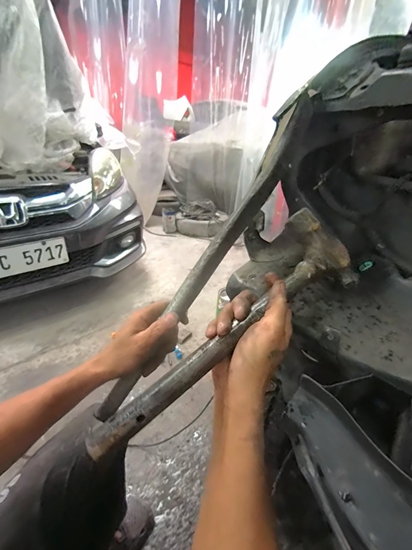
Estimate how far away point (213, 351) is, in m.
0.26
